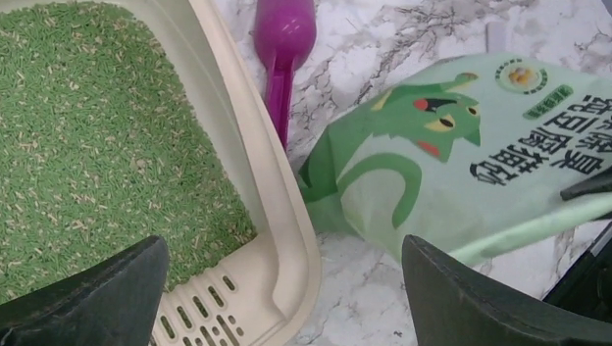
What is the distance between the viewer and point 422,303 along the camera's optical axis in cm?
12.4

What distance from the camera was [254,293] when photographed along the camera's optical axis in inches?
11.37

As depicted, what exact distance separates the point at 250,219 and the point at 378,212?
15.4cm

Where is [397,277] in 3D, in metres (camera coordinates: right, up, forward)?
(0.092, -0.106, 0.425)

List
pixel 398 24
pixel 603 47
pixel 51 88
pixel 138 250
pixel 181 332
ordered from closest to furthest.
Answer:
1. pixel 138 250
2. pixel 181 332
3. pixel 51 88
4. pixel 398 24
5. pixel 603 47

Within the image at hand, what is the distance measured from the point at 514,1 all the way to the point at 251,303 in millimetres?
495

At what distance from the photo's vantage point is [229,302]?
285mm

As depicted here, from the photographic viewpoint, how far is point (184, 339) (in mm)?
278

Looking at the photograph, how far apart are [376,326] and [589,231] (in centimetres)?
30.6

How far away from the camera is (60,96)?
13.64 inches

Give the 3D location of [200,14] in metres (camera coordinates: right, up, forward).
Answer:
(-0.063, 0.094, 0.256)

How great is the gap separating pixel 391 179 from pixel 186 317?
163 mm

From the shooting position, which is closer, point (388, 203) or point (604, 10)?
point (388, 203)

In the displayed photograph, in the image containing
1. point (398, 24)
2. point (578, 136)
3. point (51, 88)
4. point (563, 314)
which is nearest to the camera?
point (563, 314)

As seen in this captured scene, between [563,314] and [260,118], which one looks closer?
[563,314]

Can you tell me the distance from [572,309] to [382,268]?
0.801ft

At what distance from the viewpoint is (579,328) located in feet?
0.22

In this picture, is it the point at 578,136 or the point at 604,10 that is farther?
the point at 604,10

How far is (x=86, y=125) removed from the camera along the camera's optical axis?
1.136 ft

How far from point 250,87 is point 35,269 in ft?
0.71

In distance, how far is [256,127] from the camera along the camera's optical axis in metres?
0.27

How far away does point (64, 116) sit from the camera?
344 mm

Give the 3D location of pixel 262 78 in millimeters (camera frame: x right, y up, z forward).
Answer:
(-43, 91, 418)
